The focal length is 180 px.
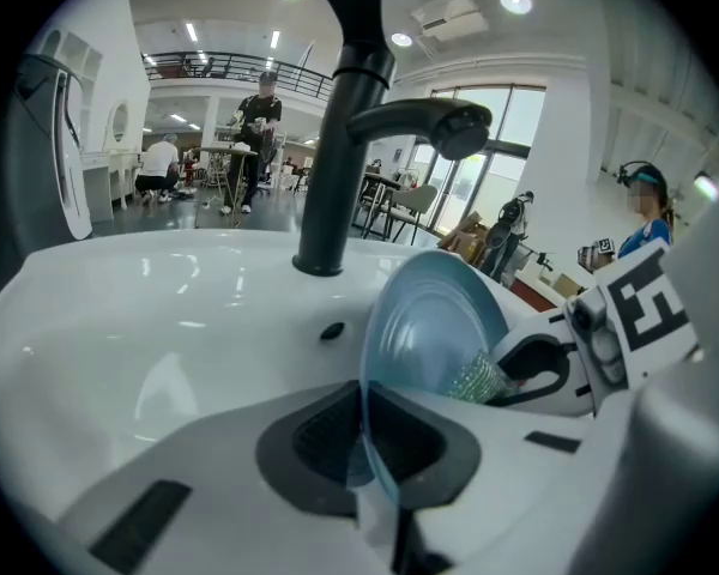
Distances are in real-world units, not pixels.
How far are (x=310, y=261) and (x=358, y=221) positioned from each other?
266.0 centimetres

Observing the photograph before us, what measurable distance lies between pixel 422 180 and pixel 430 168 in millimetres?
399

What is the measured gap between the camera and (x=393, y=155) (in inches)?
192.16

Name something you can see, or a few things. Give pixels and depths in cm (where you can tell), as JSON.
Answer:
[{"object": "black faucet", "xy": [348, 132], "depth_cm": 10.4}, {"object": "plate", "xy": [433, 334]}]

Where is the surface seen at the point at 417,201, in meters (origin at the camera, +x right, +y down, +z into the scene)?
(0.520, -0.777, 1.509)

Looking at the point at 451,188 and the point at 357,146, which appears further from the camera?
the point at 451,188

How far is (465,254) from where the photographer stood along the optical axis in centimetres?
282.5

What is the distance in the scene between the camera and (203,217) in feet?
4.76

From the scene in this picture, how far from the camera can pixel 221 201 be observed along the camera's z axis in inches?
81.13

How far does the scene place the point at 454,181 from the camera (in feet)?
12.39

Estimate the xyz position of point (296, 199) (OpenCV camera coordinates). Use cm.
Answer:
(-136.4, -192.0, 362.3)

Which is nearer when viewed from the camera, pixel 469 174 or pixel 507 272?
pixel 507 272

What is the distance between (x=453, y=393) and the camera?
125 millimetres

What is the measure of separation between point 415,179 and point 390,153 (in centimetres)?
157.1

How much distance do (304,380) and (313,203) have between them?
0.12m

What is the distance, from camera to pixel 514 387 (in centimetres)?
11.9

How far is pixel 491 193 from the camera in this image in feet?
10.15

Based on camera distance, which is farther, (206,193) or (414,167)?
(414,167)
